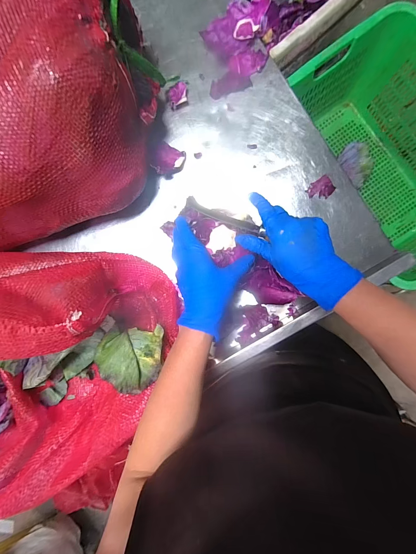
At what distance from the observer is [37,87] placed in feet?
0.97

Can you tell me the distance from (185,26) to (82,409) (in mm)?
776

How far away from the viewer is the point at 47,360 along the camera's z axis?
0.49 m

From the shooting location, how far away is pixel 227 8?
1.594ft

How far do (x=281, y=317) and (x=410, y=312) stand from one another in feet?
0.74

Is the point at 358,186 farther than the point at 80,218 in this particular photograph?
Yes

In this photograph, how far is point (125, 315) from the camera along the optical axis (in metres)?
0.49

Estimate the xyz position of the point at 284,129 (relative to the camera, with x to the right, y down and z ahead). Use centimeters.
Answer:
(14.2, -27.6, 48.4)

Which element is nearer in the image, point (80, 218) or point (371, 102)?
point (80, 218)

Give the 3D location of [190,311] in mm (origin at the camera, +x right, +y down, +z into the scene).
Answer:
(-24, 46, 349)

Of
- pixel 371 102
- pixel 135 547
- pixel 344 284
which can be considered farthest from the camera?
pixel 371 102

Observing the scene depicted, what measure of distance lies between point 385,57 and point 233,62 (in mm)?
594

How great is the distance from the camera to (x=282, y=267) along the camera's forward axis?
1.134 ft

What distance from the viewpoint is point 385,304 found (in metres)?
0.29

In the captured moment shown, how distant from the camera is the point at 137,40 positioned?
45.7 cm

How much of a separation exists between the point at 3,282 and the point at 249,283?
14.47 inches

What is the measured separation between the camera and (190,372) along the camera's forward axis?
1.095 feet

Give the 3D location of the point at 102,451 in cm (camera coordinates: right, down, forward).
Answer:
(-19.3, 32.0, 47.3)

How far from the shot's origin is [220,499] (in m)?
0.20

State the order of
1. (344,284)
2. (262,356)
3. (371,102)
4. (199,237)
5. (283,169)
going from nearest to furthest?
(344,284)
(199,237)
(262,356)
(283,169)
(371,102)

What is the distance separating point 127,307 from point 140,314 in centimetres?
2.8

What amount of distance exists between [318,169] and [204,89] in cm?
26.7

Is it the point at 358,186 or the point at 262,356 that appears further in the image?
the point at 358,186
